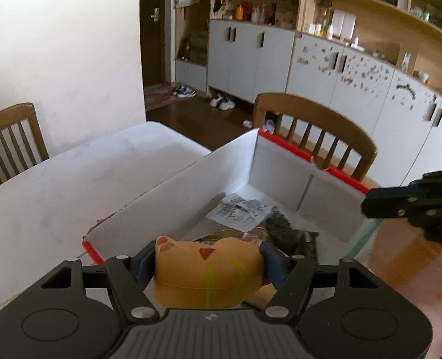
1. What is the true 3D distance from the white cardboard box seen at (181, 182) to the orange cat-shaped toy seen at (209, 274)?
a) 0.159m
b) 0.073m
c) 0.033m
a)
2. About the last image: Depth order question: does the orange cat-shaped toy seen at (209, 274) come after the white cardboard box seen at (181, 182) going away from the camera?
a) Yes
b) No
b)
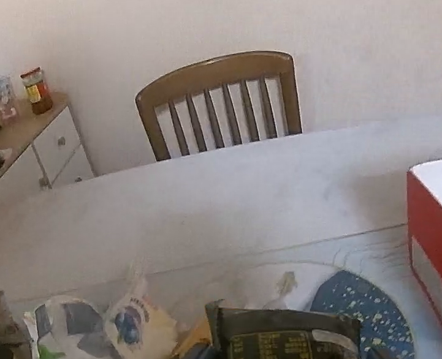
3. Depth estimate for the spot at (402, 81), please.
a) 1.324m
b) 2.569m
a)
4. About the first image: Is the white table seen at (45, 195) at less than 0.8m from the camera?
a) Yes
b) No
a)
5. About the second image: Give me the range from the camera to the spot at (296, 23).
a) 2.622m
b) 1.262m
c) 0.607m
b)
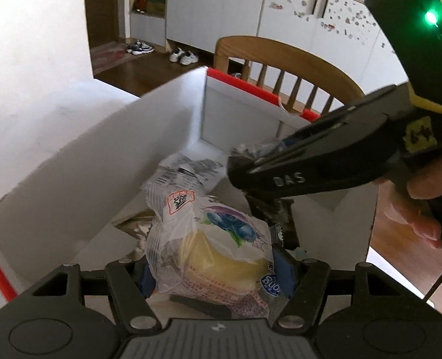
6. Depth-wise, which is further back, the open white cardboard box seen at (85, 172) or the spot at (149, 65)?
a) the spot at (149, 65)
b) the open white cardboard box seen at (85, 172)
a)
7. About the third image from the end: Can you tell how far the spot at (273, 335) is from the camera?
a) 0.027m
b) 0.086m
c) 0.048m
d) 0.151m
c)
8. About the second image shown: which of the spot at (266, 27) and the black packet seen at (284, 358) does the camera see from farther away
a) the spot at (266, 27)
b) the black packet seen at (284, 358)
a)
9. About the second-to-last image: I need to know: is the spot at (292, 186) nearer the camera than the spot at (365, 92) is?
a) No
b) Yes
b)
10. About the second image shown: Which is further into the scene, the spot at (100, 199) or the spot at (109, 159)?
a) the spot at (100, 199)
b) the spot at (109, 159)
b)
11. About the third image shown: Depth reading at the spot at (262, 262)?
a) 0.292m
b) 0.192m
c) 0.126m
c)
